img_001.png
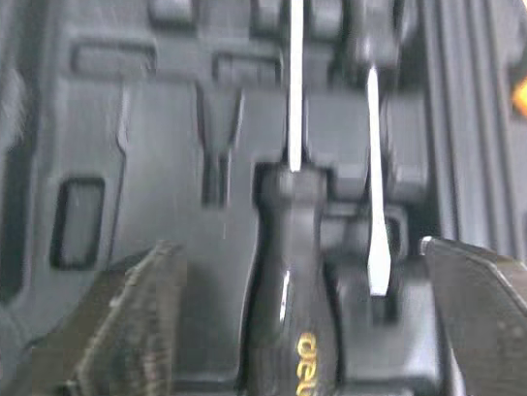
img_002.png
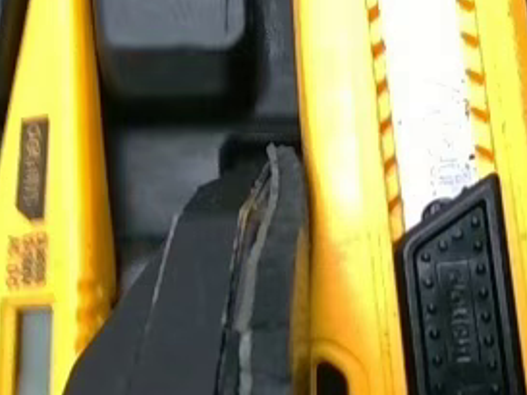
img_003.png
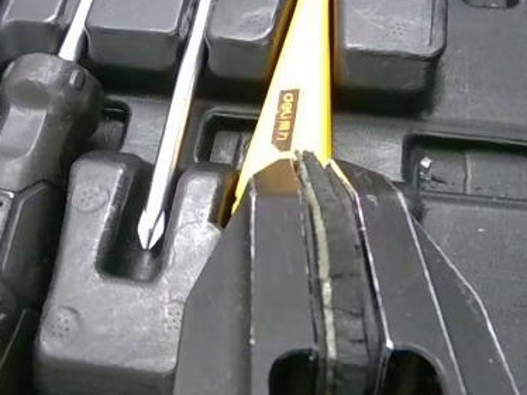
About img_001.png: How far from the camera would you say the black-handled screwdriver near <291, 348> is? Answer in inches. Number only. 4.0
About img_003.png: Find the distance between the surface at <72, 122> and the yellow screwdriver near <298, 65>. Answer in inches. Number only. 1.8
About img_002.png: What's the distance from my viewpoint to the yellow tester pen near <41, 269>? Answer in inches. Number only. 4.1
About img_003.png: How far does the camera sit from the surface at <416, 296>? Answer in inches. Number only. 2.4
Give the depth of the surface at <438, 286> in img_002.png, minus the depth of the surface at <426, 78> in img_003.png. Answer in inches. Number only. -0.9
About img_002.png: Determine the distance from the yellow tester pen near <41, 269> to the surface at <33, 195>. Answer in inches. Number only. 0.4
